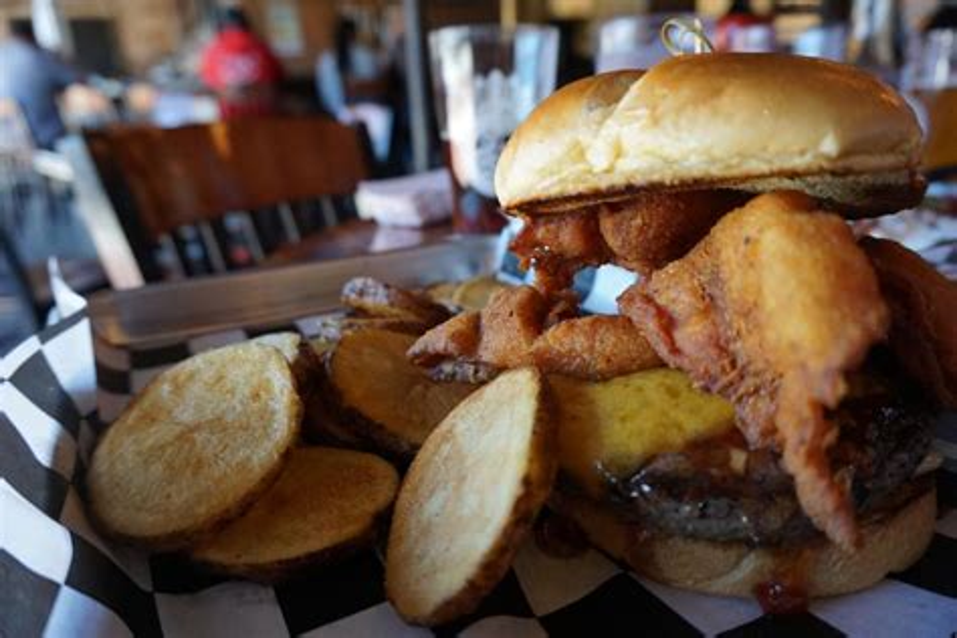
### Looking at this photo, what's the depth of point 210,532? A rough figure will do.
29 centimeters

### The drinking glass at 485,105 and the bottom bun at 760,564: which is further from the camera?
The drinking glass

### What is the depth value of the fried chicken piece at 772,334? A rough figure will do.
26 centimeters

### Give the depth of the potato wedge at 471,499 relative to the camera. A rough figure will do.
28 centimeters

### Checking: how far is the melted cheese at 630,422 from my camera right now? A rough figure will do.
29 centimeters

